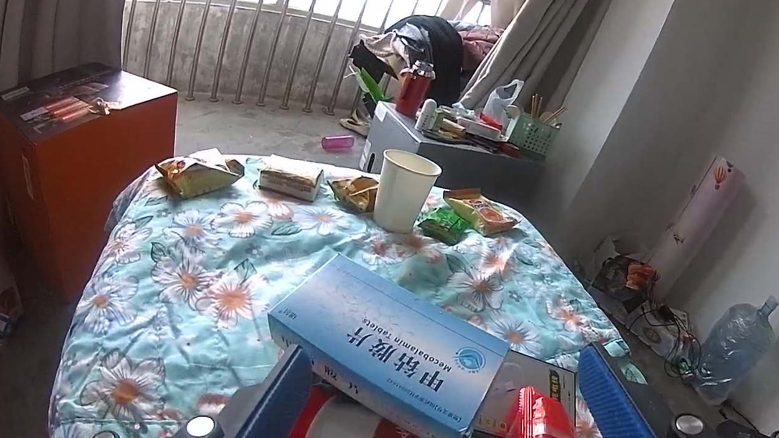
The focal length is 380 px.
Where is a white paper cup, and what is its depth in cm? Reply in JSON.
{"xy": [407, 177], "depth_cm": 41.9}
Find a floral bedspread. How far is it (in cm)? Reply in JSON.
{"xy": [169, 329], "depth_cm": 23.3}
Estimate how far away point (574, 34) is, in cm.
134.8
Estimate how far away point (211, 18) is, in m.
1.51
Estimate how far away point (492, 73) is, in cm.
136.0
